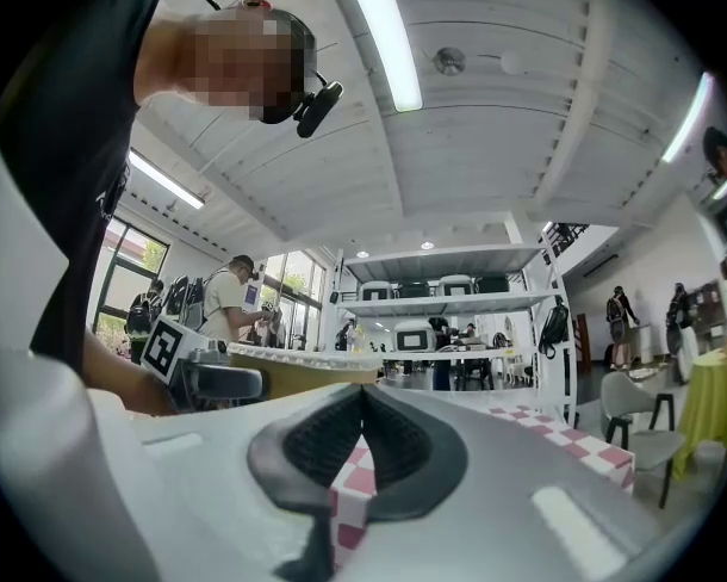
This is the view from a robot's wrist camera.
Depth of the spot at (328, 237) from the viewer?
By my estimate, the spot at (328, 237) is 2.78 m from the camera.

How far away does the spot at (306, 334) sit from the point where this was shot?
By my estimate, the spot at (306, 334) is 6.54 m from the camera.

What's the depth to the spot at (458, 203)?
In this image, the depth of the spot at (458, 203) is roughly 2.20 m.

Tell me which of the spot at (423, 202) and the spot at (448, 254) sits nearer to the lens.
Looking at the spot at (423, 202) and the spot at (448, 254), the camera sits closer to the spot at (448, 254).

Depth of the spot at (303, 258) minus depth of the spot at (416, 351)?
The additional distance from the camera to the spot at (303, 258), beyond the spot at (416, 351), is 5.33 m.

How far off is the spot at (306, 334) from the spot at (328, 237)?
The estimated distance from the spot at (306, 334) to the spot at (328, 237) is 4.79 m.

